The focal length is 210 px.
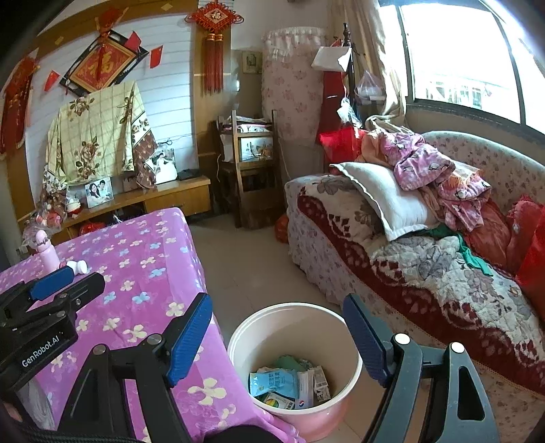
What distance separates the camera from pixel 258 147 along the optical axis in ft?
4.86

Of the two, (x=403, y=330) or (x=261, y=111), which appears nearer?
(x=403, y=330)

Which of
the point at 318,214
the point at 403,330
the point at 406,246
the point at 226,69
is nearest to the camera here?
the point at 403,330

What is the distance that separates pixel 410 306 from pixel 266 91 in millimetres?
1806

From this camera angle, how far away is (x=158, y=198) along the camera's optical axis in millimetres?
1376

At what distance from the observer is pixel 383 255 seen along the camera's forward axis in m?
0.58

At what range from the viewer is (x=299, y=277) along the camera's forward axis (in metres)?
1.12

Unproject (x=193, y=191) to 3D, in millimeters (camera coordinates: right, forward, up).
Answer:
(-620, 1492, 390)

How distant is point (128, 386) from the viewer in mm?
197

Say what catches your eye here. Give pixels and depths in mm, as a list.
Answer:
- bin (293, 371): 466 mm
- pillow (384, 200): 606 mm
- sofa (425, 272): 463 mm

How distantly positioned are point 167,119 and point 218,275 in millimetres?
1390

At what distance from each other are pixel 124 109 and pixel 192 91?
2.011ft

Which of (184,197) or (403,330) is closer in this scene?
(403,330)

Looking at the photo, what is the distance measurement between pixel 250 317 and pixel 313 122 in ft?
5.17

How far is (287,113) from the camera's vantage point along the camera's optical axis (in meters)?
1.49

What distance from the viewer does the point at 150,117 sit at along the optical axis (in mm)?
1304

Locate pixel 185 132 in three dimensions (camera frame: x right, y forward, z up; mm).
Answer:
(-782, 1537, 954)

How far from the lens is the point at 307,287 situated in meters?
1.05
